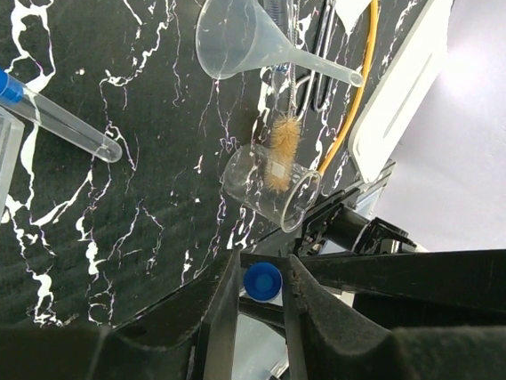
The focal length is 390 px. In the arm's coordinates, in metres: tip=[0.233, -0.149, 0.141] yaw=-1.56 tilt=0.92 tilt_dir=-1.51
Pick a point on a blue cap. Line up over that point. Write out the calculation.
Blue cap: at (263, 279)
Spot straight below the gripper: (76, 134)
Offset right in the picture ≈ -0.011 m (measured parallel to the ground, though from here the point appears right of the landing spot)
Offset up in the picture ≈ 0.005 m (measured parallel to the ground, though from here the point appears below the landing spot)
Picture right, in the arm's axes = (cos(yaw), sin(yaw)) = (cos(-1.56), sin(-1.56)) = (0.011, -1.000)
Picture up, in the arm's axes = (-sin(yaw), cos(yaw)) = (1.000, 0.011)
Move = offset right × picture right + offset up × picture up = -0.011 × (0.011, -1.000) + 0.005 × (1.000, 0.011) = (0.005, 0.011) m
New position = tip + move = (0.233, -0.149) + (0.005, 0.011) = (0.238, -0.138) m
Length of the move = √(0.005² + 0.011²) = 0.012 m
Lined up to begin with (within 0.02 m)? 0.012 < 0.02, so yes
